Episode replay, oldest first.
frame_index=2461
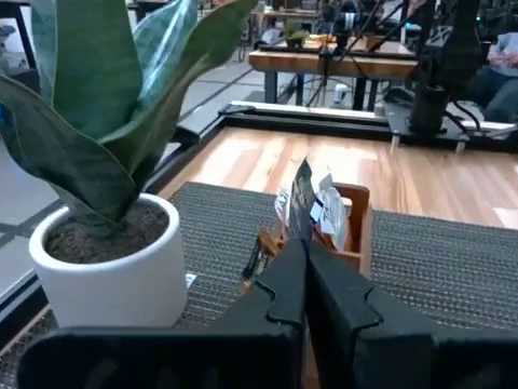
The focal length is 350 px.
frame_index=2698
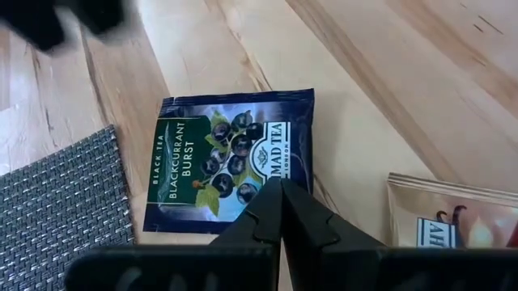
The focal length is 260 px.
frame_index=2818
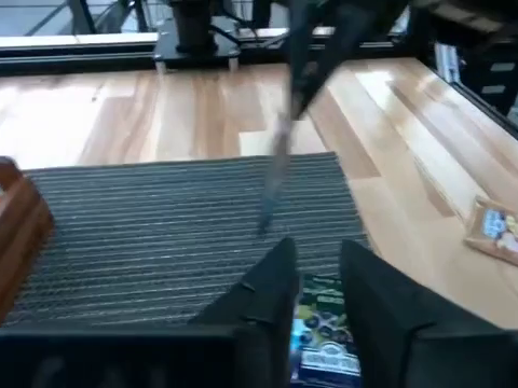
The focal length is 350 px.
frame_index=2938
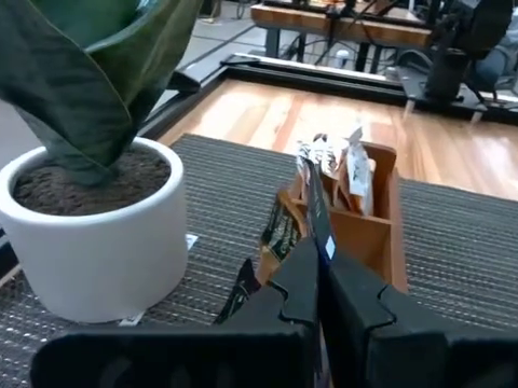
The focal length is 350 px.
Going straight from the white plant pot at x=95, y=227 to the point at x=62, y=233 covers 1.4 centimeters.
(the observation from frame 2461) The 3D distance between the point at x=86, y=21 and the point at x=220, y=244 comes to 23.2 centimeters.
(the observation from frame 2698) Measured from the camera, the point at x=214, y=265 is 3.3 centimeters away.
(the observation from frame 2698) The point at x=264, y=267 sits 3.3 centimeters from the camera.
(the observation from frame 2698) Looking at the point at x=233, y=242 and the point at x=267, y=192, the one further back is the point at x=267, y=192.
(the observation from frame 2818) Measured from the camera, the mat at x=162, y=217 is 30.3 centimeters away.
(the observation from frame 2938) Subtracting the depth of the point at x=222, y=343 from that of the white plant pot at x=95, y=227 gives 13.6 centimeters.
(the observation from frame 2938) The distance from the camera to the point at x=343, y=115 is 50.9 centimeters.
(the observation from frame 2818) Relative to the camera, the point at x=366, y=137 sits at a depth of 39.1 centimeters.
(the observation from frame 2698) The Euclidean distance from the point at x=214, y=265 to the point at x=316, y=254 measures 3.5 centimeters.
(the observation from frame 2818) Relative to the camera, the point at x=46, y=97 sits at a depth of 49.1 centimeters.
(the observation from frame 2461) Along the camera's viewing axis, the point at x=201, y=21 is 14.5 centimeters out.
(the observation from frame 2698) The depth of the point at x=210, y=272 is 3.3 centimeters.
